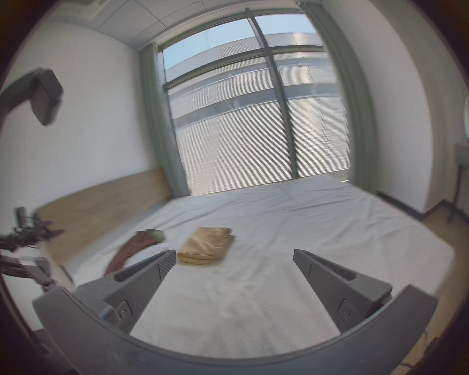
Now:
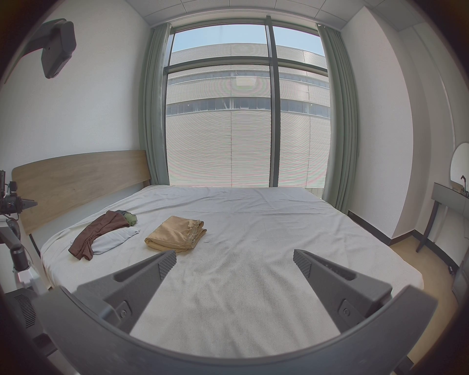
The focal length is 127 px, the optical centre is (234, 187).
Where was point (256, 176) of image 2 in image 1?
[277, 169]
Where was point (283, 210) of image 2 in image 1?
[310, 202]
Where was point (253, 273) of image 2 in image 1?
[287, 275]
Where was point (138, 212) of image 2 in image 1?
[165, 228]
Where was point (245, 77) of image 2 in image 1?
[242, 73]
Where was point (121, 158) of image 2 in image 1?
[141, 179]
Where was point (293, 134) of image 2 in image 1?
[305, 120]
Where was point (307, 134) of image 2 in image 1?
[319, 117]
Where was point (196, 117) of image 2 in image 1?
[204, 124]
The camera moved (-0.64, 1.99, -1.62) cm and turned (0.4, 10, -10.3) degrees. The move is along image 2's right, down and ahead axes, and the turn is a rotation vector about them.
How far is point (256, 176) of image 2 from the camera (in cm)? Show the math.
Match in image 1: (277, 169)
Lens distortion: small
Corrected for the turn = (277, 169) rotated by (-0.4, -10, 10.3) degrees = (256, 176)
Shift in x = 256 - 256 = 0 px, too small to triangulate
Estimated depth ~ 158.2 cm
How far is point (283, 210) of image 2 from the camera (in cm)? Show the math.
Match in image 1: (310, 202)
Lens distortion: too large to triangulate
Estimated depth ~ 84.8 cm
